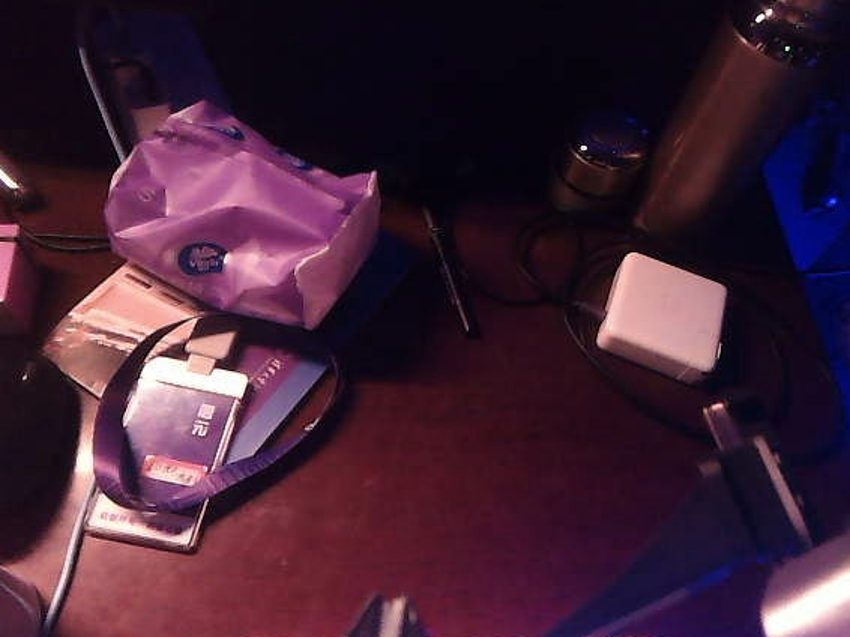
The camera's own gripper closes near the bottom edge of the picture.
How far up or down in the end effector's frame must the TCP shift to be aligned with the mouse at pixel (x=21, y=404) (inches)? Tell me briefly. Shift 5.1in down.
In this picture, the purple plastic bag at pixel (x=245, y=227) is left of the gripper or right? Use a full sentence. To reach the purple plastic bag at pixel (x=245, y=227), the hand has to go left.
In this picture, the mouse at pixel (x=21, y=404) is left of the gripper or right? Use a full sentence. To reach the mouse at pixel (x=21, y=404), the hand has to go left.
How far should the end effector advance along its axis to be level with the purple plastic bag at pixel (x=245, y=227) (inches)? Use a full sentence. In the gripper's forward direction, the gap from the tips to the purple plastic bag at pixel (x=245, y=227) measures 12.0in.
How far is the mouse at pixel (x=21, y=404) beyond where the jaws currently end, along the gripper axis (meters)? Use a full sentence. Moving straight along its axis, the tool tip reaches the level of the mouse at pixel (x=21, y=404) after 0.235m.
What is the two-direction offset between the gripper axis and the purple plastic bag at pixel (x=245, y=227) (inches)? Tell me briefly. Shift 4.5in to the left and 2.2in down.
